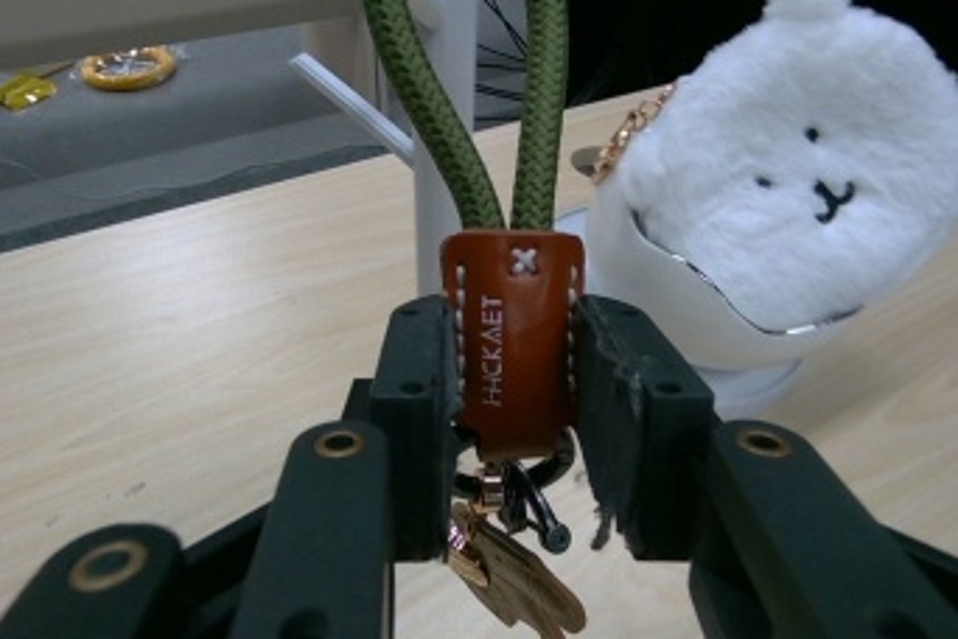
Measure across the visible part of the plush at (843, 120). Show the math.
Actual span ~ 12.6 cm
Edge pixels: (714, 281), (914, 32)
Span in pixels = sqrt((914 - 714)**2 + (281 - 32)**2) = 319 px
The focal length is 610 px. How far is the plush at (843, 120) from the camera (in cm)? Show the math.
Distance = focal length * actual span / span in pixels = 610 * 12.6 / 319 = 24.1 cm
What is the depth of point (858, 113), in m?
0.25
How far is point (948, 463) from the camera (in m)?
0.29
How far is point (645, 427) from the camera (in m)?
0.08
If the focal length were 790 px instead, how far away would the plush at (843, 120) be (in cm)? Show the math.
Distance = focal length * actual span / span in pixels = 790 * 12.6 / 319 = 31.2 cm
